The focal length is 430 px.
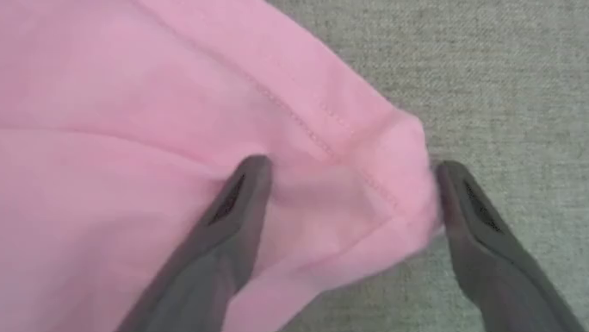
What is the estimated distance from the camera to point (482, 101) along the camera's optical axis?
10.0 cm

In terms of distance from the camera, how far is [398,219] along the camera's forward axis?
0.300 ft

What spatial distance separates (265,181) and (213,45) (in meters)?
0.033

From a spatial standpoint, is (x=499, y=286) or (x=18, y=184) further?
(x=18, y=184)

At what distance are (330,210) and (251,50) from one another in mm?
41

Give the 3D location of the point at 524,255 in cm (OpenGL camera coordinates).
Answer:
(4.2, -1.6, -7.5)

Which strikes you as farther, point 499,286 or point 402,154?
point 402,154

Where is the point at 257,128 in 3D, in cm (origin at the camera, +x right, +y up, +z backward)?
(-0.8, 0.9, -9.8)

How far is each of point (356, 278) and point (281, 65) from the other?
0.051 meters

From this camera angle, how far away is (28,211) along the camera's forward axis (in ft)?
0.309

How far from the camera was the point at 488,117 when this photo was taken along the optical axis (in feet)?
0.328

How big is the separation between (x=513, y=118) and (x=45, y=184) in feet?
0.351

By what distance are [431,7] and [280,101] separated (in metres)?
0.045

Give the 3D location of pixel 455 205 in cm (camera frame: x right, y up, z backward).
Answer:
(3.4, -0.8, -8.8)

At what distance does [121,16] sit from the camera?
0.319 feet

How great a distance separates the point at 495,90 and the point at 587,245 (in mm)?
44

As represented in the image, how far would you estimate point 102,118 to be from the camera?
9.7 centimetres

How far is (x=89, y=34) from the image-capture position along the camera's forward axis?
9.7 centimetres

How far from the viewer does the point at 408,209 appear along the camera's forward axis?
9.2 cm

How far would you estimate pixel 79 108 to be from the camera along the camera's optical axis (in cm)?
9.6

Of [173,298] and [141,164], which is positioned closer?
[173,298]
